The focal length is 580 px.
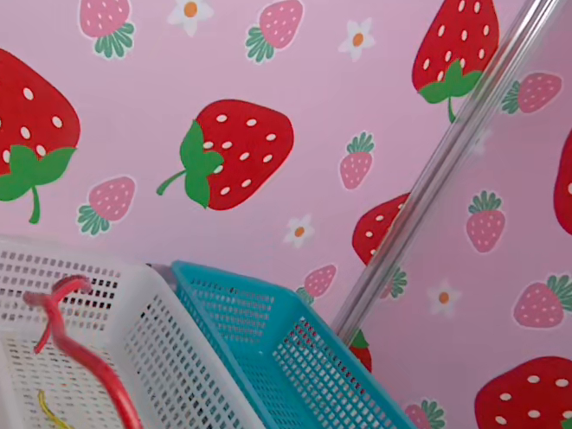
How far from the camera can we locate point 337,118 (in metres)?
0.936

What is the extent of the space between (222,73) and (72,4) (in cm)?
22.6

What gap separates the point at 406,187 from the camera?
1094 millimetres

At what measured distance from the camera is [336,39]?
0.864m

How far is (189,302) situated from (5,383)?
33.1 centimetres

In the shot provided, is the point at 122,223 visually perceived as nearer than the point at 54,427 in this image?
No

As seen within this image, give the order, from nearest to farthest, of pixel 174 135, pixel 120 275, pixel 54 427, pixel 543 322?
1. pixel 54 427
2. pixel 120 275
3. pixel 174 135
4. pixel 543 322

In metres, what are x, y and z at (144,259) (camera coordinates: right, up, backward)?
(-0.218, -0.064, -0.853)

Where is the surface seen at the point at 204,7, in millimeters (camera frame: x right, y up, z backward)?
(-110, 248, -732)

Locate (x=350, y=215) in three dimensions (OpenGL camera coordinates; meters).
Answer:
(0.098, -0.002, -1.052)

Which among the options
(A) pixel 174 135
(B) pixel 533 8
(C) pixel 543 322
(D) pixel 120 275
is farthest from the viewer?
(B) pixel 533 8

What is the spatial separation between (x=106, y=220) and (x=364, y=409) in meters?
0.426

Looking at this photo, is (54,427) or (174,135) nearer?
(54,427)

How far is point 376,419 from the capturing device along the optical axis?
0.814 m

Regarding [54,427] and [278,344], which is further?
[278,344]

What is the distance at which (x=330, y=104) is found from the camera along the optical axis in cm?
91.6

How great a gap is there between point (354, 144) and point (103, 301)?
476 mm

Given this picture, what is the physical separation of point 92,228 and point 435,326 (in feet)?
1.949

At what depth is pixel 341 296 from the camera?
113.6cm

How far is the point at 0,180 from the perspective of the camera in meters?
0.678

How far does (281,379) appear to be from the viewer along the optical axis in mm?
917

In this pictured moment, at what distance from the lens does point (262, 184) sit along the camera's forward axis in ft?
3.006

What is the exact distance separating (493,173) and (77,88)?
2.251ft
